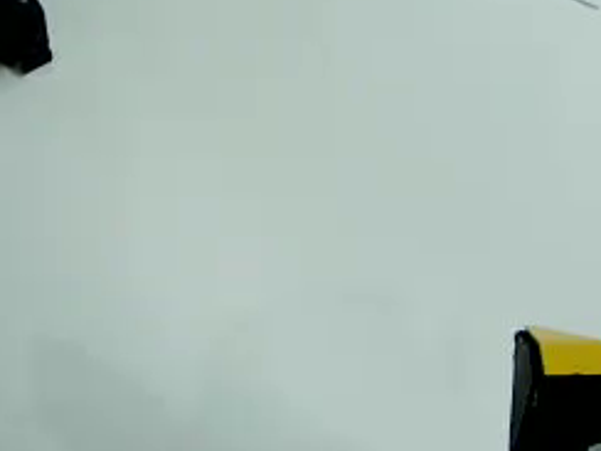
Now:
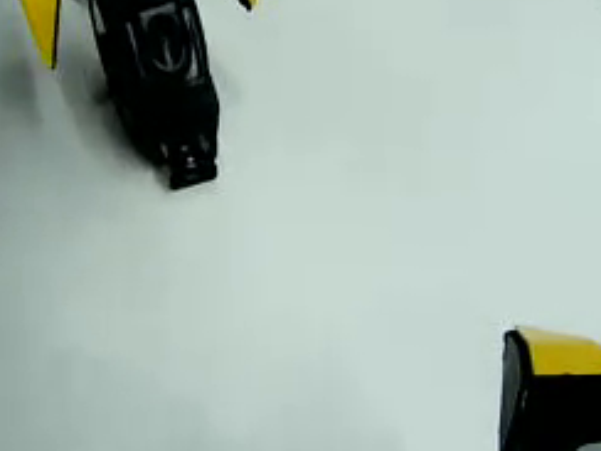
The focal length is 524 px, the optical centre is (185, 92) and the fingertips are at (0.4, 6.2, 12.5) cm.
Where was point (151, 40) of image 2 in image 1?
out of view
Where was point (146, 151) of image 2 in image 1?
[0, 57]
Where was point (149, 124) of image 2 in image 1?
[0, 37]
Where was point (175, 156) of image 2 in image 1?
[22, 52]
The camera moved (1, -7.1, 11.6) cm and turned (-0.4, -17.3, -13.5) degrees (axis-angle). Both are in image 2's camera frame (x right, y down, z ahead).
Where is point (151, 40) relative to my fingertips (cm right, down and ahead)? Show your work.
Match in image 1: out of view, so can't triangulate
Estimated depth ≈ 22.6 cm
Right of the camera = (x − centre x) × depth / focal length = (151 − 185) × 22.6 / 524 = -1.5 cm
Down from the camera = (y − centre y) × depth / focal length = (40 − 92) × 22.6 / 524 = -2.2 cm
From the fingertips = (right, down, depth) − fingertips = (-1.5, -2.2, 22.6) − (0.4, 6.2, 12.5) = (-1.9, -8.4, 10.1) cm
Between the fingers? no
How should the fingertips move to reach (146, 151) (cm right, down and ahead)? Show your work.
Match in image 1: (0, 57)
Lens distortion: small
Without the rotation = (0, 57) rotated by (0.4, 17.3, 13.5) degrees = (177, 33)
Disparity in y = 33 − 151 = -118 px
Pixels from centre = 33 − 92 = -59 px
Depth = (focal length × move down − pixels from centre × move ahead) / disparity = (524 × (-7.1) − (-59) × 11.6) / (-118) = (-3720.4 − (-684.4)) / (-118) = -3036 / (-118) = 25.7 cm
Right of the camera = (x − centre x) × depth / focal length = (146 − 185) × 25.7 / 524 = -1.9 cm
Down from the camera = (y − centre y) × depth / focal length = (151 − 92) × 25.7 / 524 = 2.9 cm
From the fingertips = (right, down, depth) − fingertips = (-1.9, 2.9, 25.7) − (0.4, 6.2, 12.5) = (-2.3, -3.3, 13.2) cm
Between the fingers? no
